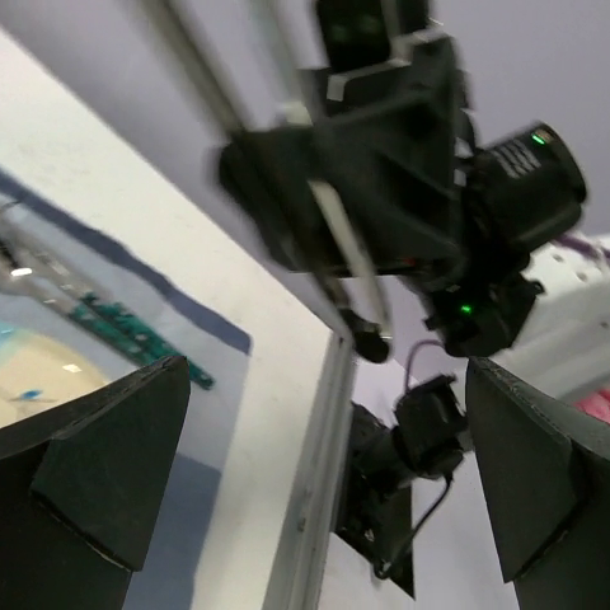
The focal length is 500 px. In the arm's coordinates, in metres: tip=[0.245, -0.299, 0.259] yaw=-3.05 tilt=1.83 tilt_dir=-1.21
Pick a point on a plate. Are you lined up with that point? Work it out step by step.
Plate: at (9, 374)
Spot straight below the gripper: left of the picture
Offset right in the picture ~ -0.080 m, after correcting for the viewing angle (in raw pixels, the point is right of the landing spot)
Offset up in the picture ~ 0.145 m
Picture right, in the arm's axes = (cos(yaw), sin(yaw)) = (cos(-3.05), sin(-3.05)) = (-0.996, -0.091)
Picture up, in the arm's axes = (-sin(yaw), cos(yaw)) = (0.091, -0.996)
Move = offset right * picture right + offset up * picture up = -0.080 * (-0.996, -0.091) + 0.145 * (0.091, -0.996) = (0.093, -0.137) m
New position = tip + move = (0.245, -0.299) + (0.093, -0.137) = (0.338, -0.436) m
Length of the move = sqrt(0.093**2 + (-0.137)**2) = 0.166 m
Lined up (within 0.02 m)? 0.166 >= 0.02, so no
